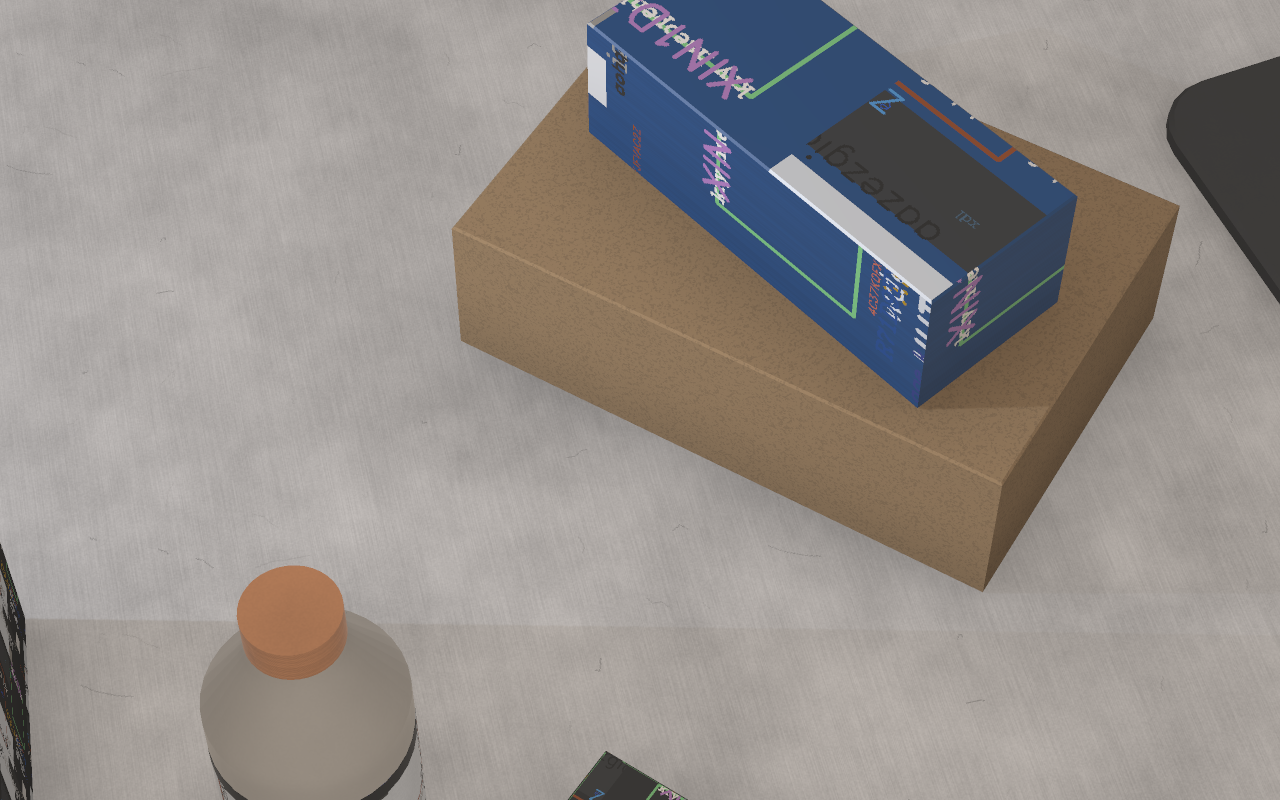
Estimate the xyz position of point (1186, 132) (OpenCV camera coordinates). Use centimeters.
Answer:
(21.2, -10.4, 108.3)

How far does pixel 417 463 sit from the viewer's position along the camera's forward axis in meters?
1.00

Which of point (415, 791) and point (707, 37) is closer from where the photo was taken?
point (415, 791)

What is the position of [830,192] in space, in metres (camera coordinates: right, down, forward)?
(0.063, -0.068, 0.915)

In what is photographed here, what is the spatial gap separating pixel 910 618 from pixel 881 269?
0.13m

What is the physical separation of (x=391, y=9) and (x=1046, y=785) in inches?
16.87

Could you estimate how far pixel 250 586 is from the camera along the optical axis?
0.79 metres

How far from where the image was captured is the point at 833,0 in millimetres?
1139

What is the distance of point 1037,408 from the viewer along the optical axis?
93.3 centimetres

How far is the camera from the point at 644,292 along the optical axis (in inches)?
37.91

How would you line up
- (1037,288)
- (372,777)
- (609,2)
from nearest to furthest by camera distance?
1. (372,777)
2. (1037,288)
3. (609,2)

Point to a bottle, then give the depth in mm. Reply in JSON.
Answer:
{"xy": [309, 699], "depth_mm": 791}

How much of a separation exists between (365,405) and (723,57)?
0.611 feet

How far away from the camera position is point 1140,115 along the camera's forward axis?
110.1 centimetres

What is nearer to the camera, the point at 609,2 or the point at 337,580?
the point at 337,580

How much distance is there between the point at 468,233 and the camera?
97.9 cm

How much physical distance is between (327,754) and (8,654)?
0.16 m

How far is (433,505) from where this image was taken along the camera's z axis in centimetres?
98.9
